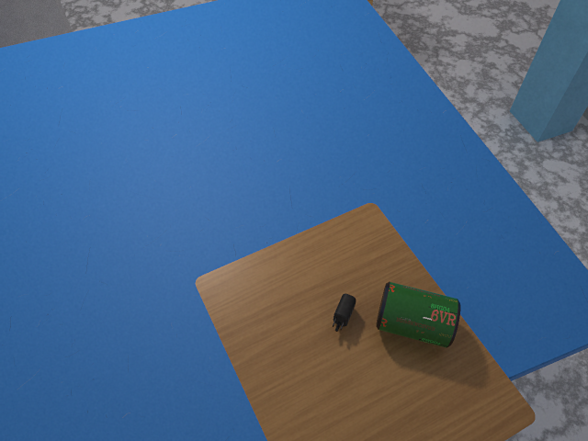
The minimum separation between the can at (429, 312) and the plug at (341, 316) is 3.8 cm.
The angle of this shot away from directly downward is 35°.
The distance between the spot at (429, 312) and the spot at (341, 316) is 12.9 cm.
